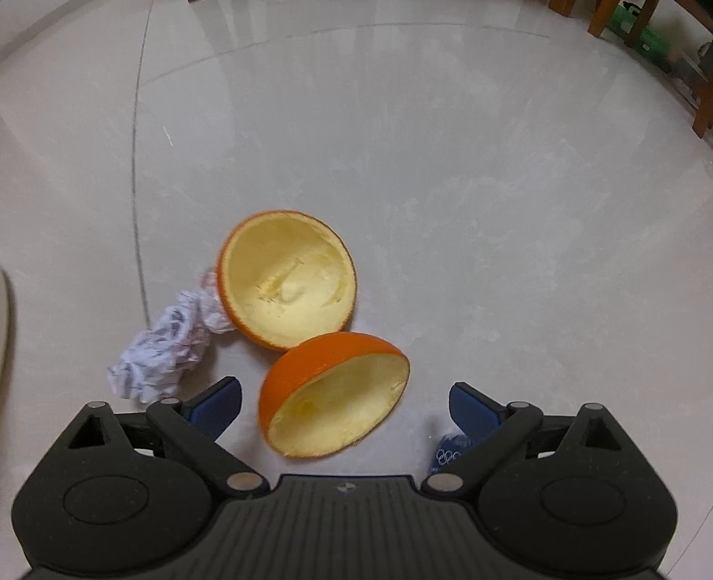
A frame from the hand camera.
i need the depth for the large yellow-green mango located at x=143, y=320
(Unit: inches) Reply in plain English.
I can't find the large yellow-green mango in this picture.
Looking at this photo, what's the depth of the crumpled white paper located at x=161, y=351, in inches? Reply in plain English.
Roughly 6.5 inches from the viewpoint.
